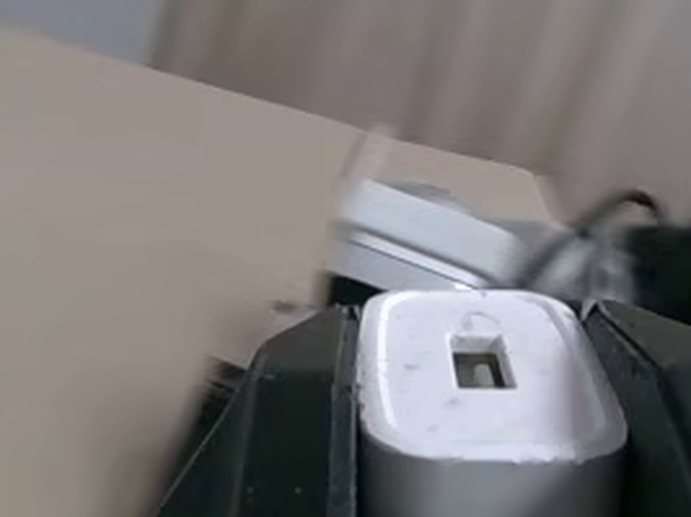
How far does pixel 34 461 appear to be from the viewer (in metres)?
0.344

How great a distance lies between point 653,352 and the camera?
86mm

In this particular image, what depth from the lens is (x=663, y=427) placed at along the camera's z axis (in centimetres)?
7.7

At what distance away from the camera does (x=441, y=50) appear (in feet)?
4.415

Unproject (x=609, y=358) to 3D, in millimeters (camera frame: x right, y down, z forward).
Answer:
(24, 9, 91)

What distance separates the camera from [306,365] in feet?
0.285

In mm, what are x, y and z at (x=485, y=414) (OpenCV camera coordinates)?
(12, 13, 84)

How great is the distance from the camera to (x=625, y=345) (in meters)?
0.089

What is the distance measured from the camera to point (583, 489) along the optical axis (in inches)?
3.13

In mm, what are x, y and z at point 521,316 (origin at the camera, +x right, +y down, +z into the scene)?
(17, 6, 99)

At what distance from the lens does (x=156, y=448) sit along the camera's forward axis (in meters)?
0.365

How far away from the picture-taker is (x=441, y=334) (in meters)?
0.096
